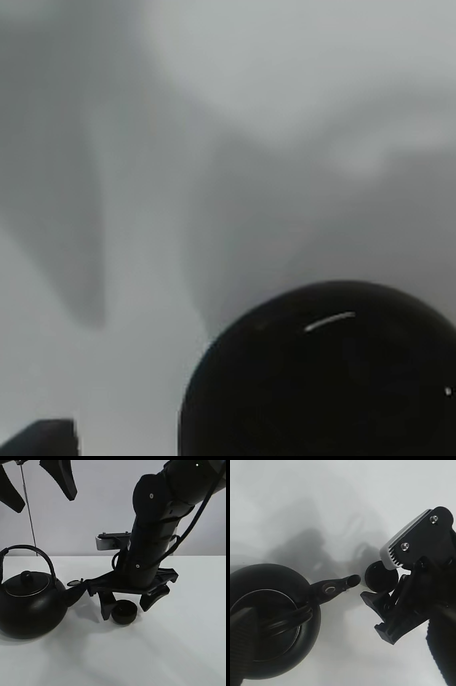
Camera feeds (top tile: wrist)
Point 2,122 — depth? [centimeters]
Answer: 14.8 cm
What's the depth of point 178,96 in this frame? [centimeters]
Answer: 14.3 cm
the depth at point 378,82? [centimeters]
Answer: 13.7 cm
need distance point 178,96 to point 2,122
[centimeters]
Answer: 3.2 cm
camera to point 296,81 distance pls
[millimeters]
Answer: 139 mm
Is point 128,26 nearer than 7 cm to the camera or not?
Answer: No
